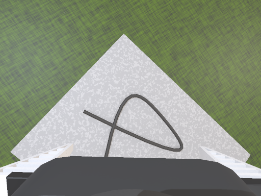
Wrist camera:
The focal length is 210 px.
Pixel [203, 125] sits 37.5 cm from the camera.
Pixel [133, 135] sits 34.0 cm from the camera.
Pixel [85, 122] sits 33.0 cm from the camera.
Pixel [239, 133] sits 39.0 cm from the camera.
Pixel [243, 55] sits 40.6 cm from the camera.
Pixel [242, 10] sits 41.4 cm from the camera.
